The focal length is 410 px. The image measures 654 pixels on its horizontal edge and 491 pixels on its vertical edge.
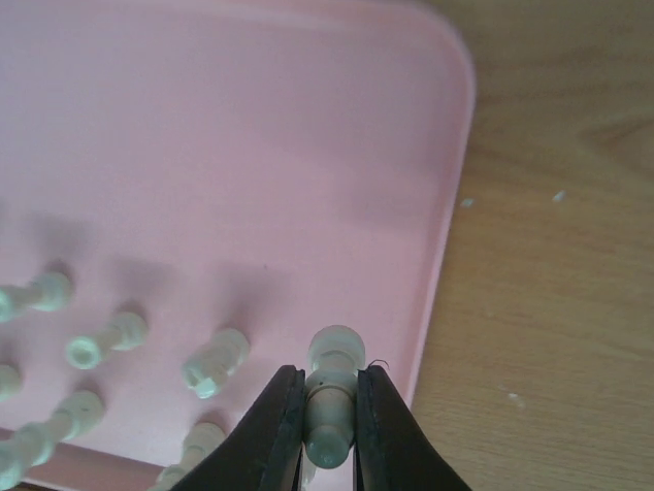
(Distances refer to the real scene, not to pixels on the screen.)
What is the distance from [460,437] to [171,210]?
15.7cm

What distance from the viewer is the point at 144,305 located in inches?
6.97

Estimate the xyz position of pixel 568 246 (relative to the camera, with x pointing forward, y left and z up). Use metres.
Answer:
(0.160, -0.097, 0.000)

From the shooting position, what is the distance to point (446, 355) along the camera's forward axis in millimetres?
169

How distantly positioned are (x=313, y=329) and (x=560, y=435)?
113 mm

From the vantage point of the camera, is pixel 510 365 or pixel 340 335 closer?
pixel 340 335

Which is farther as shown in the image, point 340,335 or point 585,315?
point 585,315

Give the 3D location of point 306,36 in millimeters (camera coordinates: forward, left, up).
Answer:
(160, 8, 83)

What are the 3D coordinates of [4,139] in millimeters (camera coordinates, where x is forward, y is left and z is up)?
(177, 142, 47)

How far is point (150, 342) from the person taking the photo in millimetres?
178

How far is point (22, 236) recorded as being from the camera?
18.0 cm

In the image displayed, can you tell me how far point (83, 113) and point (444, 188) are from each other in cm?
15.5

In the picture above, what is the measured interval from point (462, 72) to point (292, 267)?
10.1 cm

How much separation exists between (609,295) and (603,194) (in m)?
0.041

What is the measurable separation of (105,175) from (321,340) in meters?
0.126

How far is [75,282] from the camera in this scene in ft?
0.588

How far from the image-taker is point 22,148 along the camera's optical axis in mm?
177

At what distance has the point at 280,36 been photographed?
0.530 feet

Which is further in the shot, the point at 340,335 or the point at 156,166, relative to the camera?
the point at 156,166

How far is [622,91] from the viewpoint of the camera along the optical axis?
15.3 cm

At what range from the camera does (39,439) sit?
151mm
